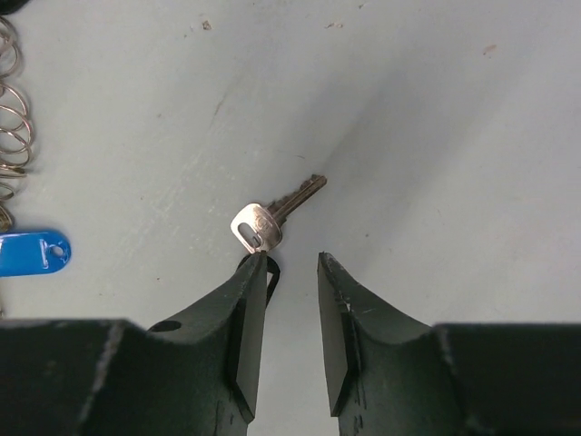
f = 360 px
With respect to the gripper, is the blue-tagged key at 29,253 located on the left or on the right?
Answer: Left
Would you say the small silver key at 257,224 is less than 7.9cm from the gripper's fingertips?
Answer: Yes
Is the blue-tagged key at 29,253 still farther away than 0.8cm along the line the tool tip is pointing?
Answer: Yes
